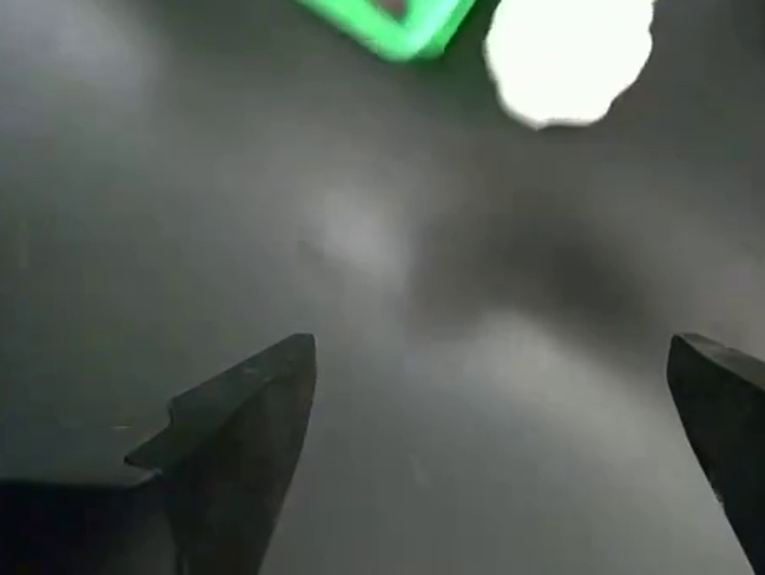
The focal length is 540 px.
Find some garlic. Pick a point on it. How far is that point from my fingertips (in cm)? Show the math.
Where the fingertips would meet: at (506, 365), depth ≈ 10.9 cm
Garlic: at (575, 49), depth ≈ 18.6 cm
Ahead = object depth − fingertip depth = 18.6 − 10.9 = 7.7 cm
Right of the fingertips ≈ 3.1 cm
Down from the fingertips ≈ -9.5 cm
Distance = √(ahead² + right² + down²) = √(7.7² + 3.1² + (-9.5)²) = 12.6 cm
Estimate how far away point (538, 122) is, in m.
0.222
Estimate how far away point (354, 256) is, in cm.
23.9
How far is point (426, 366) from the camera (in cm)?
23.9
